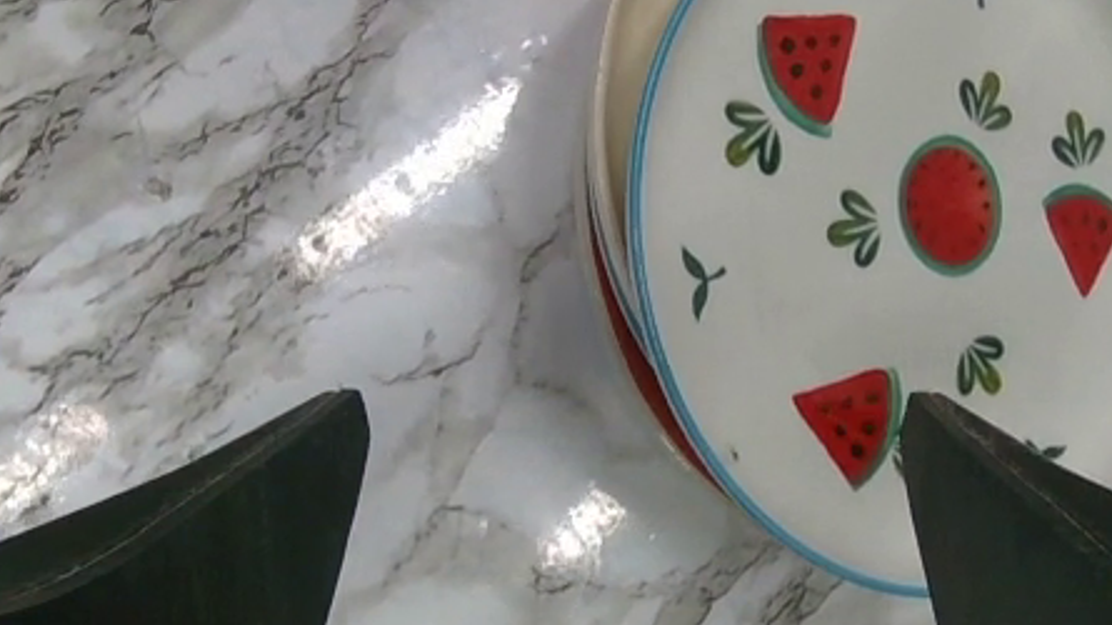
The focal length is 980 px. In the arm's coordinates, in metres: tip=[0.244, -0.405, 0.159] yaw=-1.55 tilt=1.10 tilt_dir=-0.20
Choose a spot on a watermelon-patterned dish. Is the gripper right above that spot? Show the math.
Watermelon-patterned dish: at (913, 173)
Going straight down, the gripper lands at: (462, 445)
Error right in the image ~ 0.118 m
Error up in the image ~ 0.078 m
Image right, in the arm's axes = (cos(yaw), sin(yaw)) = (cos(-1.55), sin(-1.55)) = (0.021, -1.000)
Image up, in the arm's axes = (-sin(yaw), cos(yaw)) = (1.000, 0.021)
Move = error right * image right + error up * image up = 0.118 * (0.021, -1.000) + 0.078 * (1.000, 0.021) = (0.080, -0.116) m
Target = tip + move = (0.244, -0.405) + (0.080, -0.116) = (0.324, -0.521) m
Distance to move = sqrt(0.080**2 + (-0.116)**2) = 0.141 m
Lined up (within 0.02 m)? 0.141 >= 0.02, so no
